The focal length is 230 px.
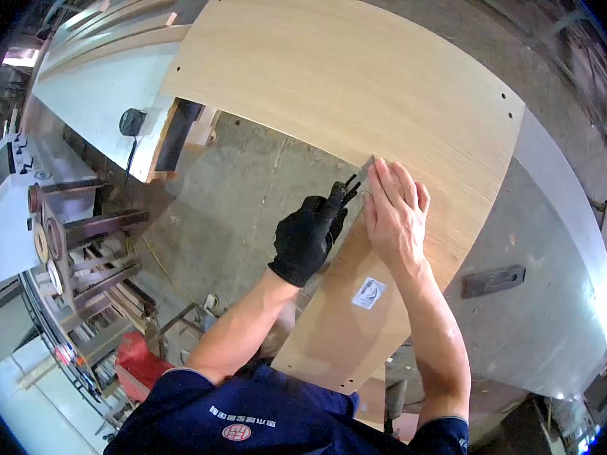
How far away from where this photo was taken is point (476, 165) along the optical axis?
12.70 inches

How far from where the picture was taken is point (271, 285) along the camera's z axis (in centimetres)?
35.0

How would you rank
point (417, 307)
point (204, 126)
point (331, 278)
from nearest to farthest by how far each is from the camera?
1. point (417, 307)
2. point (331, 278)
3. point (204, 126)

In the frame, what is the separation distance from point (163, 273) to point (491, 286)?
5.974 ft

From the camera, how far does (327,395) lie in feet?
1.464

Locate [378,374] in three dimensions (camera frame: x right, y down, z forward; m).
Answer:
(0.465, 0.916, 1.194)

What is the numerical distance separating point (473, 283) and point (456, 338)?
0.163 meters

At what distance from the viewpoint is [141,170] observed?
1.414 feet

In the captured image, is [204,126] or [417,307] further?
[204,126]

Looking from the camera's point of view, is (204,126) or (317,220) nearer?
(317,220)

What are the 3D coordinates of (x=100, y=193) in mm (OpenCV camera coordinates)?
(-1652, -279, 1358)

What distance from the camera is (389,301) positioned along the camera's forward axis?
401mm

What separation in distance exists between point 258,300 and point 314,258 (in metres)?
0.108

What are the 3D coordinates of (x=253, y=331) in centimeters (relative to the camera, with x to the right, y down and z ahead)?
(-8.0, 16.5, 33.7)

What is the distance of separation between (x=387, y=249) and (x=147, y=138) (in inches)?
20.88

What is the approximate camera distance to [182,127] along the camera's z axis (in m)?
0.465

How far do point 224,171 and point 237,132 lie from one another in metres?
0.226

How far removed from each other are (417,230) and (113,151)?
0.709m

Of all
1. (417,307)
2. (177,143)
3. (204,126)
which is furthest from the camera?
(204,126)

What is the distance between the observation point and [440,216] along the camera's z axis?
350mm

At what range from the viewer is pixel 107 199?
1.361 meters

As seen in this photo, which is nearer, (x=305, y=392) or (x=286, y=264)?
(x=286, y=264)

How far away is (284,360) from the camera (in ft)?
1.571
